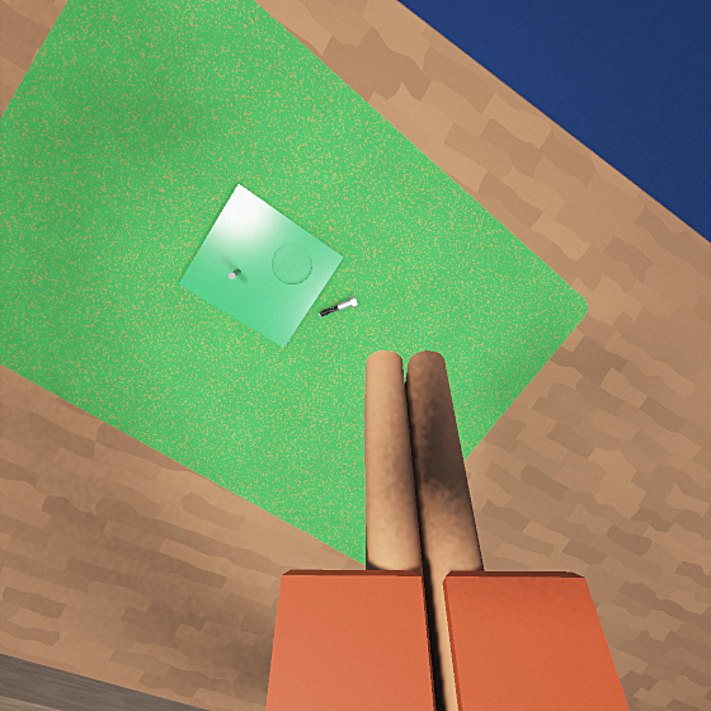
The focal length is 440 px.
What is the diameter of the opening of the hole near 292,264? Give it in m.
0.043
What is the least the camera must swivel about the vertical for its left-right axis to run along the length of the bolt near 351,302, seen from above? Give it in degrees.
20
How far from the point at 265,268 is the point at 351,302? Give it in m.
0.097
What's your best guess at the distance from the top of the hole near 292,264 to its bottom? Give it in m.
0.005
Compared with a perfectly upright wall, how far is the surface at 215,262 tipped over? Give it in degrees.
90
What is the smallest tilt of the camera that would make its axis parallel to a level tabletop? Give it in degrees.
73
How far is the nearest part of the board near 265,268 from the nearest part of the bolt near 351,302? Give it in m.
0.009
